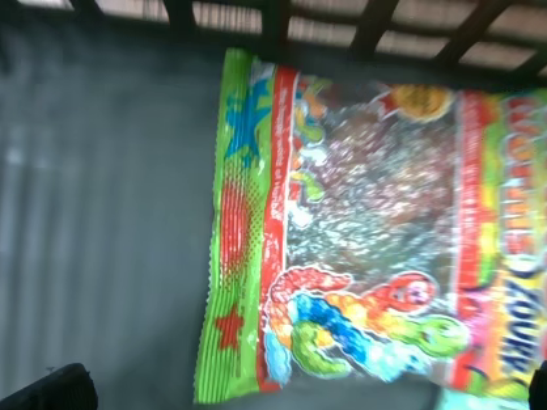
Need to move the gripper away from the colourful candy bag at pixel <414, 195> — which way sideways should it go?
left
Does 0.2 m of forward motion undershoot the colourful candy bag at pixel <414, 195>, in terms of where the gripper's fingertips end up?
no
